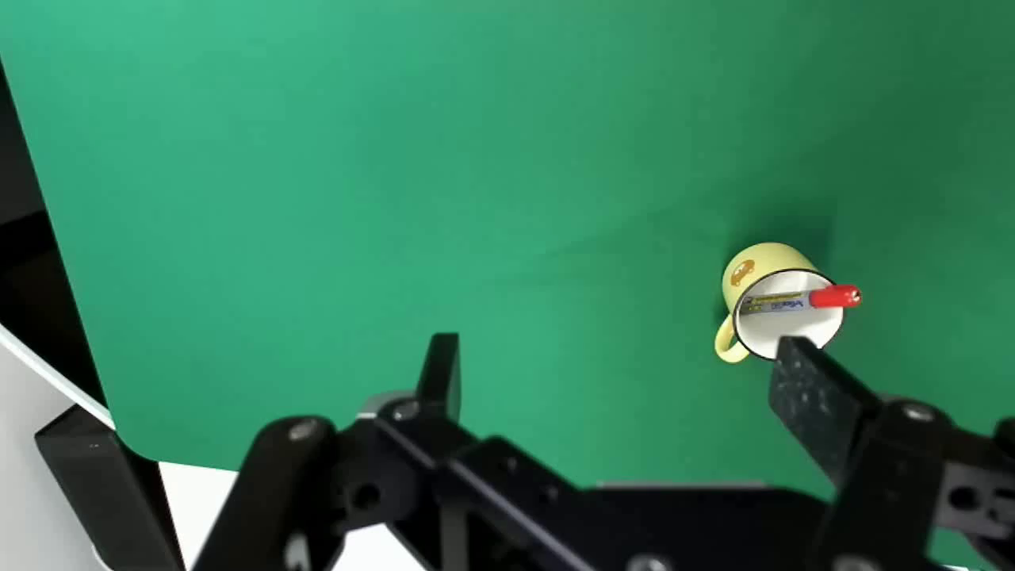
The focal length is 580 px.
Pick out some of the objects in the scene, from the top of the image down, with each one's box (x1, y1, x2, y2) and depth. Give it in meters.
- yellow enamel mug: [714, 243, 844, 363]; 0.537 m
- red marker pen: [740, 285, 861, 315]; 0.504 m

